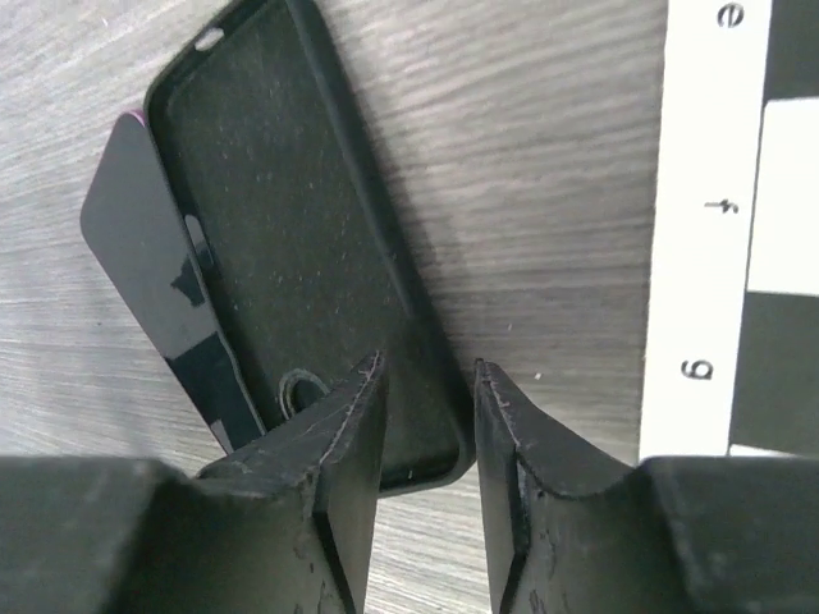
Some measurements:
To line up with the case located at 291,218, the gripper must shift left.
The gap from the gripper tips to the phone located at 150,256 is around 13.8 cm.
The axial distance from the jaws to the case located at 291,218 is 5.1 cm.
